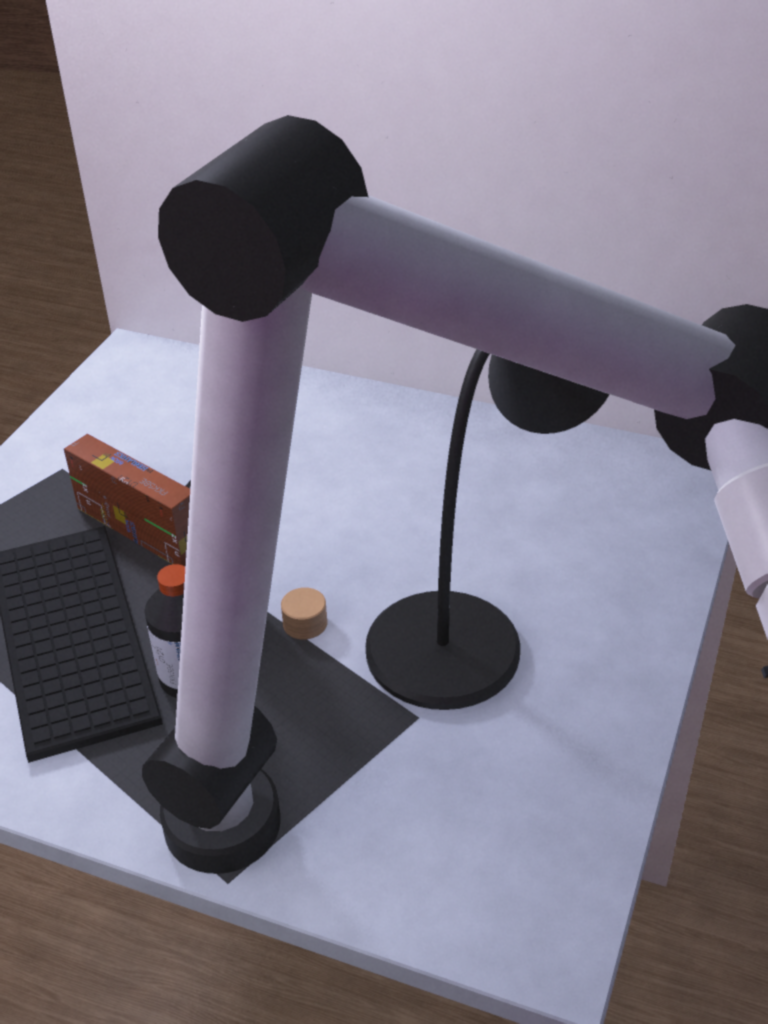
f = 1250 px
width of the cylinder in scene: 5cm
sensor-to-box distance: 137cm
